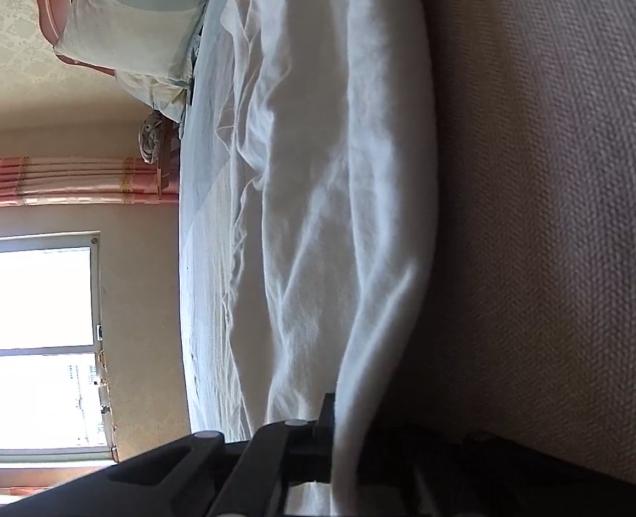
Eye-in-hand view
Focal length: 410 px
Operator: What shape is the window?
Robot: Rectangular
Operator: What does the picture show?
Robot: A sideways view of a bedroom, with a black gripper at a white cloth on a bed and a bright window with a curtain beyond.
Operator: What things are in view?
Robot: Bed, pillows, white cloth, window, curtain, black gripper
Operator: Camera-to-white garment located at x=332, y=157 range in centimeters?
Robot: 14.0
Operator: What's the straight distance from point x=32, y=443 over to the white garment located at x=332, y=157 in centimeters?
Robot: 281.7
